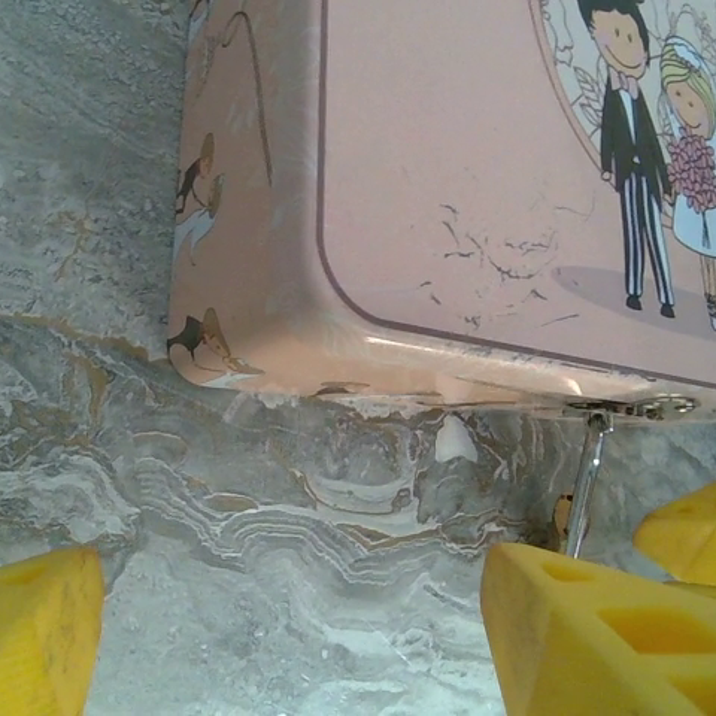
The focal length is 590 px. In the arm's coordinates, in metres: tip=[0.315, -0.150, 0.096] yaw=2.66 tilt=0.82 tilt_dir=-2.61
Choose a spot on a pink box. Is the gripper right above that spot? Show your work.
Pink box: at (424, 179)
Going straight down, the gripper lands at: (146, 542)
Gap right in the image ≈ 0.025 m
Gap up in the image ≈ 0.073 m
Image right, in the arm's axes = (cos(yaw), sin(yaw)) = (cos(2.66), sin(2.66)) = (-0.886, 0.463)
Image up, in the arm's axes = (-sin(yaw), cos(yaw)) = (-0.463, -0.886)
Move = gap right · image right + gap up · image up = 0.025 · (-0.886, 0.463) + 0.073 · (-0.463, -0.886) = (-0.056, -0.053) m
Target = tip + move = (0.315, -0.150) + (-0.056, -0.053) = (0.259, -0.203) m
Distance to move = √((-0.056)² + (-0.053)²) = 0.077 m
Lined up (within 0.02 m)? 0.077 ≥ 0.02, so no
